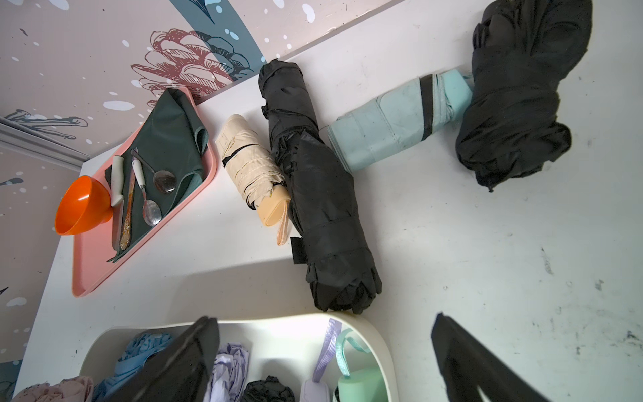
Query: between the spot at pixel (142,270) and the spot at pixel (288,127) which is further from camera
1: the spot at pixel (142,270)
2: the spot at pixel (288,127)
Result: 1
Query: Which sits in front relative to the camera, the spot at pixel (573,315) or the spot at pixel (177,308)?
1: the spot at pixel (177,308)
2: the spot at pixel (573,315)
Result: 2
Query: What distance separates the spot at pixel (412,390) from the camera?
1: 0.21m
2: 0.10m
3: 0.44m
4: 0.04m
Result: 1
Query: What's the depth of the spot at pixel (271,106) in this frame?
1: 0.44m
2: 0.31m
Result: 2
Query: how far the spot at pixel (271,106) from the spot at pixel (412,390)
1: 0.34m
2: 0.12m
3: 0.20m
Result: 1
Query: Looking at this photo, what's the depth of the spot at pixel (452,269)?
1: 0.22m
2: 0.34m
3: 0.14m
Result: 1
